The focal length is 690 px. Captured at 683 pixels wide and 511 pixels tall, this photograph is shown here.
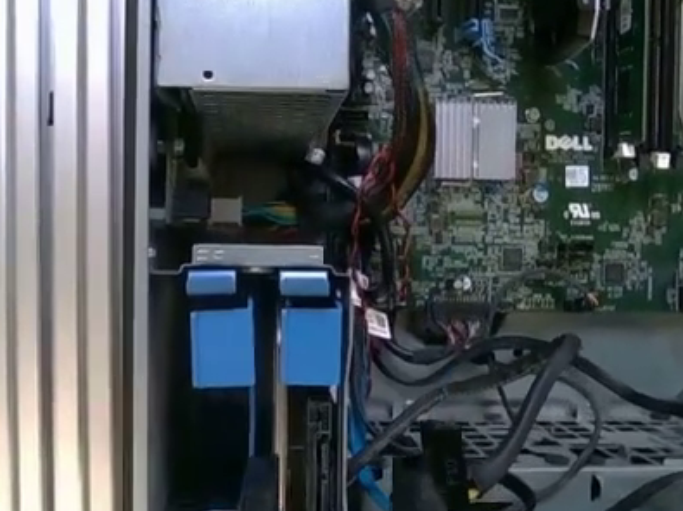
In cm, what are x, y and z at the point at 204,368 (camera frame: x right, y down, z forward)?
(-4.6, 3.8, 22.6)

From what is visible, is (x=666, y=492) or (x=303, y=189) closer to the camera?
(x=666, y=492)

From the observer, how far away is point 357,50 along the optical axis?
14.34 inches

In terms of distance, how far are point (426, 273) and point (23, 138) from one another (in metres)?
0.232

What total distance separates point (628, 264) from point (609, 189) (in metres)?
0.044

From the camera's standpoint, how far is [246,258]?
22.9cm

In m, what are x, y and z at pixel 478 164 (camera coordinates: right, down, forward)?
(0.072, -0.048, 0.376)

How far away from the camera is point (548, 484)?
1.005ft

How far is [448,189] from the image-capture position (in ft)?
1.242

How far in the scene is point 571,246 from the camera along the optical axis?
0.391 m

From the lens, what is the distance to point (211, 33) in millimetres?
218

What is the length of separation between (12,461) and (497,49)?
1.139 feet

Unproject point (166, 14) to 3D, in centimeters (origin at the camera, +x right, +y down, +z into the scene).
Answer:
(-5.6, -7.7, 21.6)

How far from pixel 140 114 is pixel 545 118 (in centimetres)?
25.0

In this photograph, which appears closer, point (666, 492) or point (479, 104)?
point (666, 492)

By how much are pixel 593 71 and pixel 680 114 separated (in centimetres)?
5.5

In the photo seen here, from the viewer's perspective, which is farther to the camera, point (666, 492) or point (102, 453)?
point (102, 453)

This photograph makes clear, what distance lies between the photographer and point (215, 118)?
10.43 inches

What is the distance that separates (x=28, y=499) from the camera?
357 millimetres

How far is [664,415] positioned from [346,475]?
225mm

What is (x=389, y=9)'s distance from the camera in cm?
30.6

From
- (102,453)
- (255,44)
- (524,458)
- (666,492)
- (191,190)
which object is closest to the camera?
(255,44)

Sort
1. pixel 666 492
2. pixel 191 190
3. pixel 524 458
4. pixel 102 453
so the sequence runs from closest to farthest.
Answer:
pixel 191 190 < pixel 666 492 < pixel 524 458 < pixel 102 453
